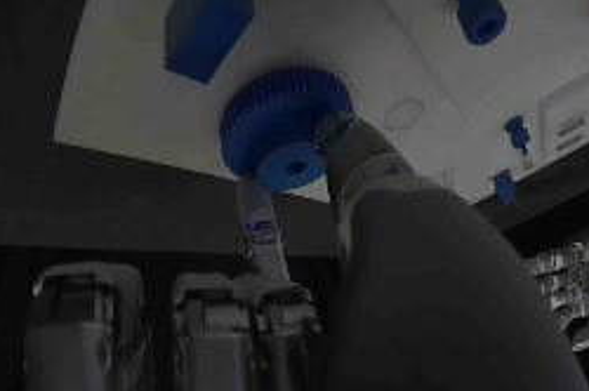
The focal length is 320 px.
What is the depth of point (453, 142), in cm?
21.1
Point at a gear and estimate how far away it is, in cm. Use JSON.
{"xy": [279, 128], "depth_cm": 12.1}
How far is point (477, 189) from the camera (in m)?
0.330
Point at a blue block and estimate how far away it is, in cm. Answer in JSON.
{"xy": [208, 3], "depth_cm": 5.5}
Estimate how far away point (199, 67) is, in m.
0.067
